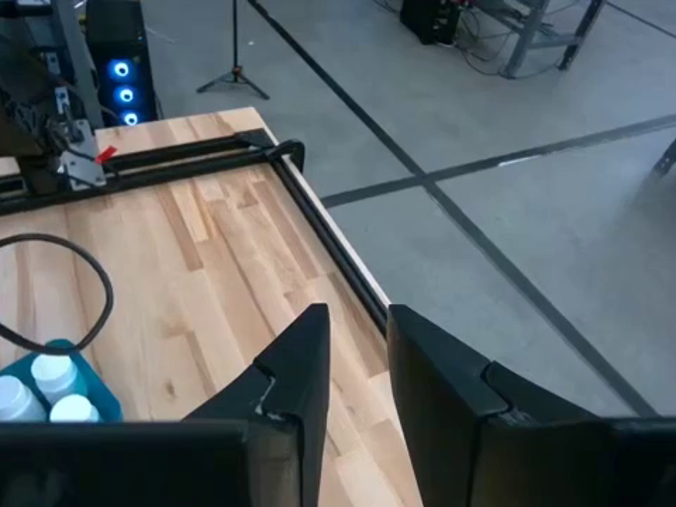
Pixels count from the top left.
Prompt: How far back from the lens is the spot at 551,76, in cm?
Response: 341.8 cm

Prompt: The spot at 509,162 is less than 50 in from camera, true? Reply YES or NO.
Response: NO

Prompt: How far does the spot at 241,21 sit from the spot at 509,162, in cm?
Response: 221.7 cm

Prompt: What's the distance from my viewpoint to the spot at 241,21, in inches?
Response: 132.6 in

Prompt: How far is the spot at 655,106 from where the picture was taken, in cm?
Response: 329.9 cm

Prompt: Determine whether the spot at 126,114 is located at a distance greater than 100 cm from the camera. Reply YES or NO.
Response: YES

